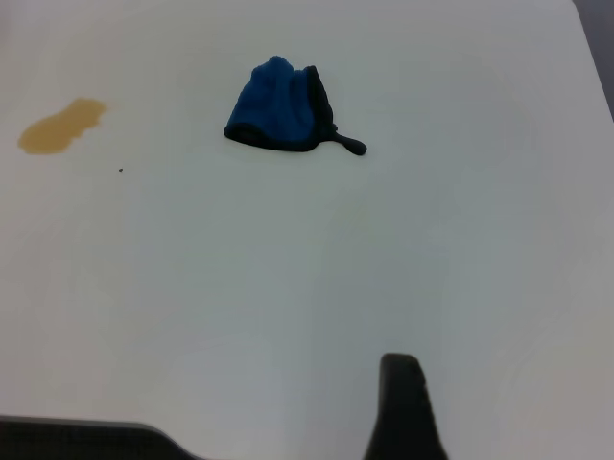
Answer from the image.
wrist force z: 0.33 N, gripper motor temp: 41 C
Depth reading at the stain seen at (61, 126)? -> About 61.7cm.
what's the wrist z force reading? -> The wrist z force reads 0.33 N.
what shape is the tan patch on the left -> irregular elongated blob
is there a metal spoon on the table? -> No, there's no metal spoon in view.
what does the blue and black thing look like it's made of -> soft fabric
